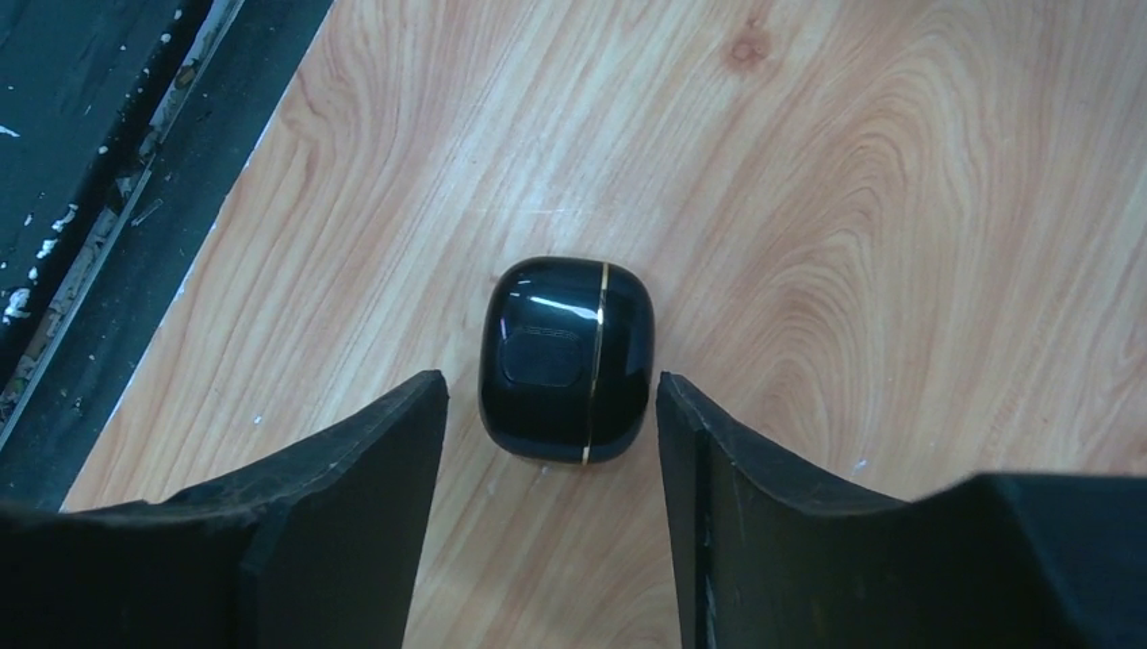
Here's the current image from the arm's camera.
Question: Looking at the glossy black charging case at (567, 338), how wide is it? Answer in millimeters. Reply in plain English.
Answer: I'd estimate 43 mm.

